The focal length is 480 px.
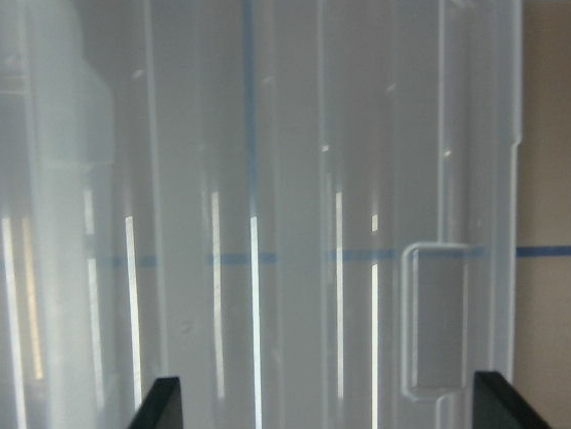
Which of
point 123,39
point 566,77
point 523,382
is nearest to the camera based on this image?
point 123,39

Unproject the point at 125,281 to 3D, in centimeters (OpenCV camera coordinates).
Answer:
(-14.3, 5.9, 42.8)

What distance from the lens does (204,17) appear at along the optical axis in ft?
1.342

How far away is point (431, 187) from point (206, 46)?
9.27 inches

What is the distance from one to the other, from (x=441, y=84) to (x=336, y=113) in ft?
0.325

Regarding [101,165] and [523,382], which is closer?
[101,165]

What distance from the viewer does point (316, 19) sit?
16.38 inches

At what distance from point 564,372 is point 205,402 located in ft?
1.141

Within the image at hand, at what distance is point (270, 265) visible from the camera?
43.6 centimetres

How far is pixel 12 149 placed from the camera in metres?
0.408

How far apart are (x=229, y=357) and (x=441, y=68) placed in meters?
0.325

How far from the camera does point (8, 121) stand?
0.406 m

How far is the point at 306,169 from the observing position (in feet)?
1.407

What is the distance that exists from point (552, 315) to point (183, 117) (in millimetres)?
393

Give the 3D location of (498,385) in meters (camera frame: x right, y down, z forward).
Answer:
(0.059, 0.048, 0.133)

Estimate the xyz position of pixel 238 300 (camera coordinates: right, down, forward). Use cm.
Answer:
(-4.3, 7.8, 43.7)

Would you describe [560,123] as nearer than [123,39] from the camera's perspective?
No

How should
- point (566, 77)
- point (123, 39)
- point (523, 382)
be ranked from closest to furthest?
1. point (123, 39)
2. point (566, 77)
3. point (523, 382)

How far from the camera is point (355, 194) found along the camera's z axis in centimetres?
43.4

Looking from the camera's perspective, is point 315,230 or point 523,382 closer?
point 315,230

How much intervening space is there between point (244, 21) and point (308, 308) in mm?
261

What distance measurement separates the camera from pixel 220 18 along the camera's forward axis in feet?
1.346

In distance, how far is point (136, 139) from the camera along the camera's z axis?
416 mm
